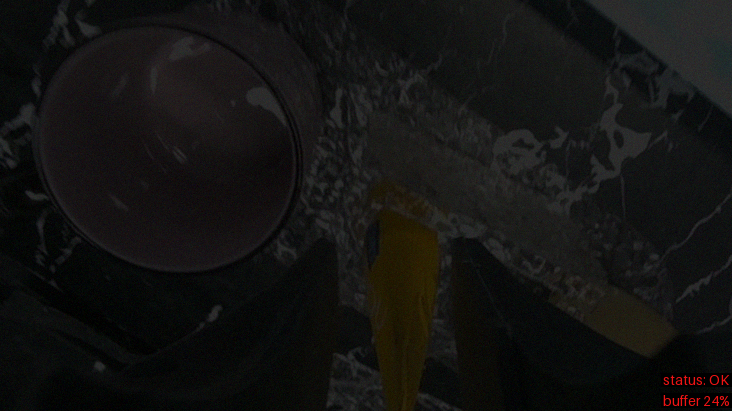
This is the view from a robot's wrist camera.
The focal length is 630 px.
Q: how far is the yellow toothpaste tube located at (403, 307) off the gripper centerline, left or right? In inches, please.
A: 0.3 inches to the right.
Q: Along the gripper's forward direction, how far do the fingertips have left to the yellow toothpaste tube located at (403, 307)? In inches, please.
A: About 0.2 inches.
